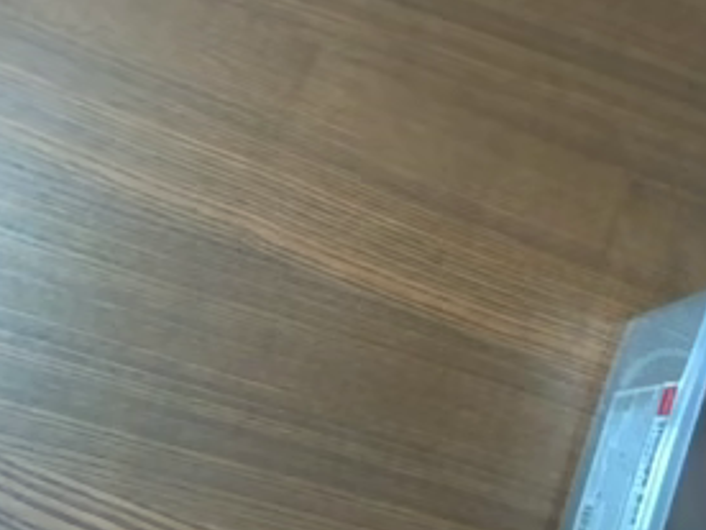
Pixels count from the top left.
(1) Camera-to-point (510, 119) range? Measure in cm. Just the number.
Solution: 40.4
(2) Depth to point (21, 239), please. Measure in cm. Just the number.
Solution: 35.9
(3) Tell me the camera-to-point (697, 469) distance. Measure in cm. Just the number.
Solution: 38.8
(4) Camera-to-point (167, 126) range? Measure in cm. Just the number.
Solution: 37.8
